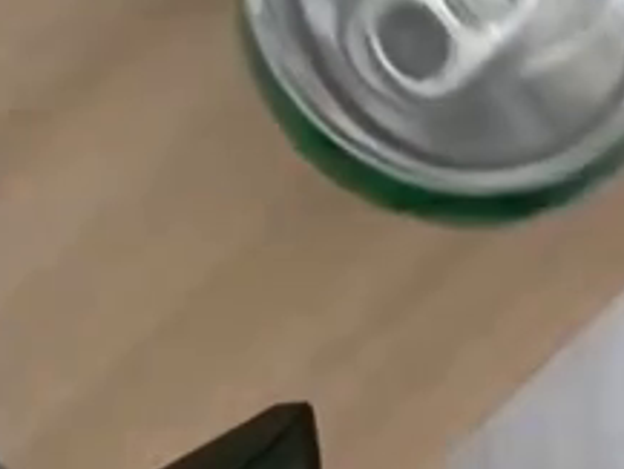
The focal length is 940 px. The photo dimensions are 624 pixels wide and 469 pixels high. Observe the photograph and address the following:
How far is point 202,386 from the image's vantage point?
259 millimetres

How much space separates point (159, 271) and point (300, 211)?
39 mm

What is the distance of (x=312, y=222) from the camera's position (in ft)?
0.827

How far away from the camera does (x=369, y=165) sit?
0.153m

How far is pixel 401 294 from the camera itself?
25.0 cm

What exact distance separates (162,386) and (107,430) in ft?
0.061

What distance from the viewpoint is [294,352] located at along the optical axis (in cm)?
25.5

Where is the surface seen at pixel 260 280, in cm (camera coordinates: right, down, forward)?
(-1.2, 1.2, 25.5)

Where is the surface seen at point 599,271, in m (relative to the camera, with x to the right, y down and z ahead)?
(0.076, 0.010, 0.242)

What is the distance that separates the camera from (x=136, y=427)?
262 mm

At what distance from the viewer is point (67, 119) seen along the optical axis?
10.11 inches

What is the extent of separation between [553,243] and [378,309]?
0.050 m

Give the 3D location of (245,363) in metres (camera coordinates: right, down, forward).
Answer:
(-0.016, 0.034, 0.257)

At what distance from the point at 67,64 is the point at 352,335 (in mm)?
97

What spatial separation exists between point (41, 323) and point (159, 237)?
38mm

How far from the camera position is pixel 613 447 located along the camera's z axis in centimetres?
29.1

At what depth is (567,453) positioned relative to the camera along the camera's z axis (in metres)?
0.293

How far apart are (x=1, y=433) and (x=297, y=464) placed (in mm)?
190
